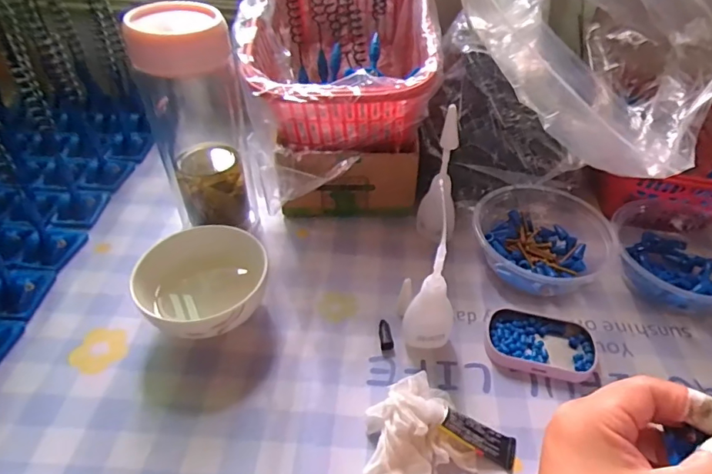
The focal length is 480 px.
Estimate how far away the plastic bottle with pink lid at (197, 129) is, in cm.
37.7
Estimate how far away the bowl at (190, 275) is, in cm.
33.7
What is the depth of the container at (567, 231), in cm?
41.8
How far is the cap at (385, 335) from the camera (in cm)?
35.3
